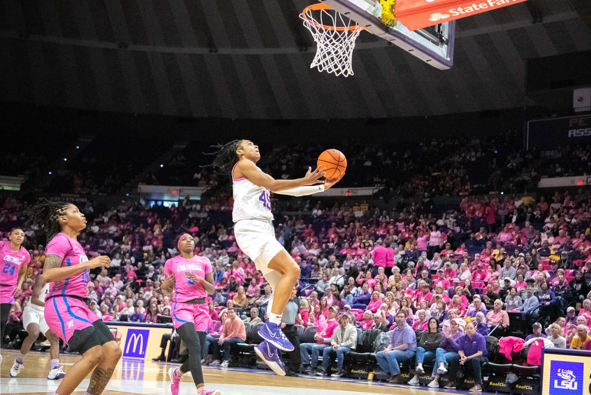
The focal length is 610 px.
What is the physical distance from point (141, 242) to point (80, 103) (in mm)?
9333

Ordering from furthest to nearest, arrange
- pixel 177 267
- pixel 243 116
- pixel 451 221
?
pixel 243 116 → pixel 451 221 → pixel 177 267

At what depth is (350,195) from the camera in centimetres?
2416

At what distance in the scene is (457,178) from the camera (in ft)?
73.1

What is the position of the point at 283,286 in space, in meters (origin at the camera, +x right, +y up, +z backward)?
(-0.11, -0.78, -5.34)

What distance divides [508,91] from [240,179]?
2028cm

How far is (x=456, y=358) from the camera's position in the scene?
10.4 meters

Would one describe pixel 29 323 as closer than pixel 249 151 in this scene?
No

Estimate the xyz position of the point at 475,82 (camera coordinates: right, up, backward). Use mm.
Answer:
(6964, 4454, -23625)

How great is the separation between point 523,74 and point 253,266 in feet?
41.4

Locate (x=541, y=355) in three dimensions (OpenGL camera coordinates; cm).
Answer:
(386, -248, -959)

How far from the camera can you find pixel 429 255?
55.1 ft

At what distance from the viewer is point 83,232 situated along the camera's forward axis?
2309 centimetres

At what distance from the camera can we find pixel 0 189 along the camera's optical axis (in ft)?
83.6

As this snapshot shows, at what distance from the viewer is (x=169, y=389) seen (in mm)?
7973

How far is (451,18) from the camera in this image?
6562 millimetres

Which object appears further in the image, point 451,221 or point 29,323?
point 451,221

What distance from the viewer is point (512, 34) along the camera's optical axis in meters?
20.9

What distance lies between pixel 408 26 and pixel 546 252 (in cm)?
1000

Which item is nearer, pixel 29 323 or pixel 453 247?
pixel 29 323

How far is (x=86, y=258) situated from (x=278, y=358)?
1897 mm

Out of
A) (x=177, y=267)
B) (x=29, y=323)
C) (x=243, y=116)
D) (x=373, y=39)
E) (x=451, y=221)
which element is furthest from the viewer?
(x=243, y=116)

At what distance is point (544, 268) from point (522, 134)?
10.1 meters
